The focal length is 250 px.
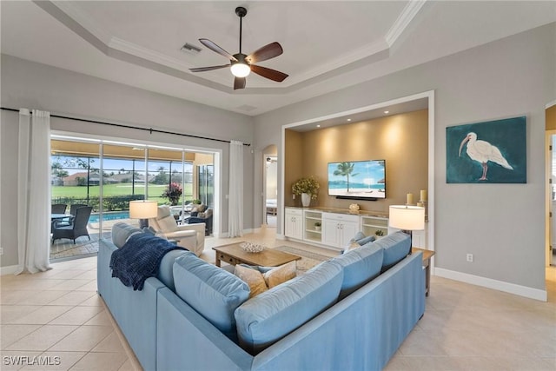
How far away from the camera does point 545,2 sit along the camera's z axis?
2686mm

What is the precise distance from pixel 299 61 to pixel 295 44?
53cm

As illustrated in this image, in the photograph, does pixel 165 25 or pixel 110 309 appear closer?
pixel 110 309

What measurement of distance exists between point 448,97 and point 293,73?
8.84 feet

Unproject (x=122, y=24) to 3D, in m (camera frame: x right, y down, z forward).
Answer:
(-2.11, -2.19, 3.38)

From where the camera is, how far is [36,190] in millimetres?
3895

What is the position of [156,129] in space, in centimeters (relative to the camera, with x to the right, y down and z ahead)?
(-261, -122, 534)

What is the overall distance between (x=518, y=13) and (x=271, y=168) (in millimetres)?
9311

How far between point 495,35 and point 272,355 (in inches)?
177

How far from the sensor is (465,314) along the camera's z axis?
8.75 feet

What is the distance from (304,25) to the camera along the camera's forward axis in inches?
134

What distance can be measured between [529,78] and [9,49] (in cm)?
708

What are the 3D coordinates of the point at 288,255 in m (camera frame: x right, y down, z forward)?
(0.16, 0.99, 3.55)

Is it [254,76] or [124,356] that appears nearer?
[124,356]

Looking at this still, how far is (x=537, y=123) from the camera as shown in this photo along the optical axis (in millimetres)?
3061

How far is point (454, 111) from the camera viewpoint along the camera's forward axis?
3688 mm

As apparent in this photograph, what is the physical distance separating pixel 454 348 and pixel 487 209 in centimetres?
215

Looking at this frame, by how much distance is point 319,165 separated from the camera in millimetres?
6273

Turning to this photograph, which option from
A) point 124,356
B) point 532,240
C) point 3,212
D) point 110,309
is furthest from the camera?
point 3,212

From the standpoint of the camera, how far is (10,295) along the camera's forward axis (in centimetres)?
303

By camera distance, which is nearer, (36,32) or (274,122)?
(36,32)

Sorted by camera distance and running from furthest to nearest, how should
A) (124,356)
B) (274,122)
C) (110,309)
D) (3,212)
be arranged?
(274,122) > (3,212) > (110,309) > (124,356)

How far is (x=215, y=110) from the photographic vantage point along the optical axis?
6.30 meters
